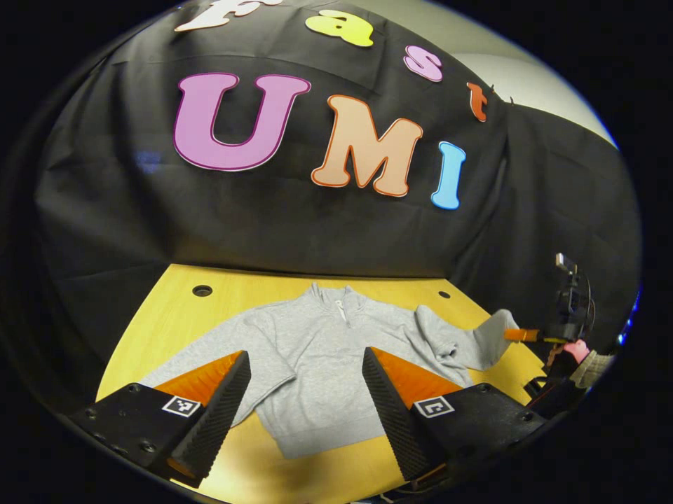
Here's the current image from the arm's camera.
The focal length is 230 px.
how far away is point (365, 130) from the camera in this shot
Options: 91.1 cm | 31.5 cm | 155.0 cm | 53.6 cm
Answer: 53.6 cm
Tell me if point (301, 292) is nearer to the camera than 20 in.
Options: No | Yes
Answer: No
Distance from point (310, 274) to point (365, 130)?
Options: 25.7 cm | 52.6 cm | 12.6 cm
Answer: 52.6 cm
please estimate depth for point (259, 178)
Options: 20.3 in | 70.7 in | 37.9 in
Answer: 20.3 in
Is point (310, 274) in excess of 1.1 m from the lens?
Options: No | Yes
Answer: No
